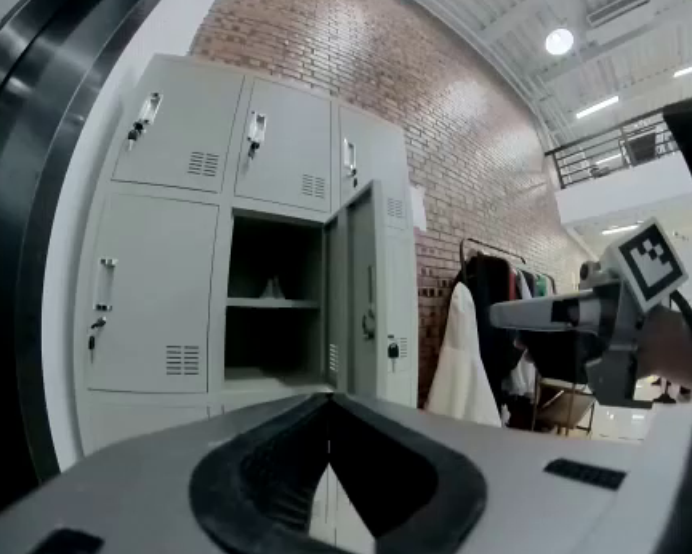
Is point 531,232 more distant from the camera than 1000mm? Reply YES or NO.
YES

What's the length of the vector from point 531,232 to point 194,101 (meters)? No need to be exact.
Around 3.37m

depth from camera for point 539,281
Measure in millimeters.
Around 1450mm

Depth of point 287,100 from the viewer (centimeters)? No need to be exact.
Around 62cm

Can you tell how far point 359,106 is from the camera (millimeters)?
Around 1334mm

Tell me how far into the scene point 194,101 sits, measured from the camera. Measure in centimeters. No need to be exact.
Around 48cm

